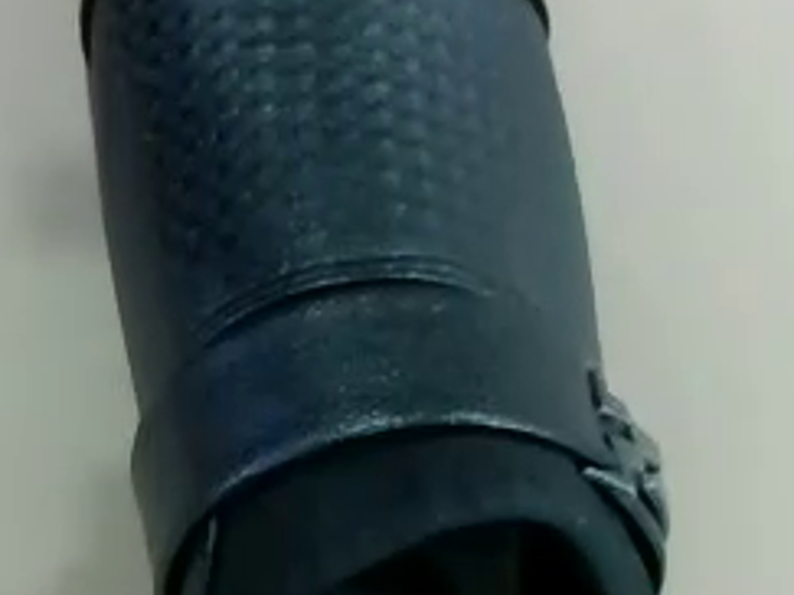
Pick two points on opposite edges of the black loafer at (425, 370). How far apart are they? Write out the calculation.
Physical size ~ 6.9 cm
Edges: (140, 426), (596, 338)
Size in pixels = sqrt((596 - 140)**2 + (426 - 338)**2) = 464 px
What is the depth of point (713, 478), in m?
0.243
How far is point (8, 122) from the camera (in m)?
0.217
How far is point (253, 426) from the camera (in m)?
0.146
